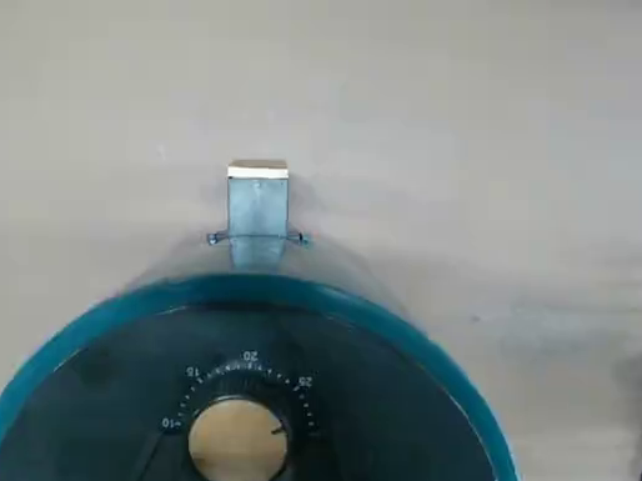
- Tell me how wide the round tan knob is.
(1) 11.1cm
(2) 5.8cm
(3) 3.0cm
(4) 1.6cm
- (3) 3.0cm
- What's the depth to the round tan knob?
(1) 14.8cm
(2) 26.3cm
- (1) 14.8cm
